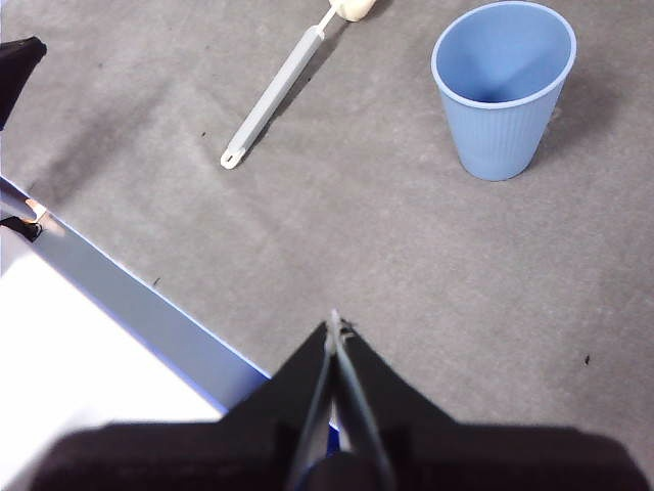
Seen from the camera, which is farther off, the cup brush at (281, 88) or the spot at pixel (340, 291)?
the cup brush at (281, 88)

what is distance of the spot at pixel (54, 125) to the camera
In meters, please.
0.541 m

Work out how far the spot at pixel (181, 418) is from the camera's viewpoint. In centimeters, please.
36.5 cm

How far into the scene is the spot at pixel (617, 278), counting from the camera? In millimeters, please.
316 mm

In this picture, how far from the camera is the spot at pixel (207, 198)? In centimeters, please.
43.9 cm

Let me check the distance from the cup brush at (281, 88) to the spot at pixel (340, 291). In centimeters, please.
21.3 cm

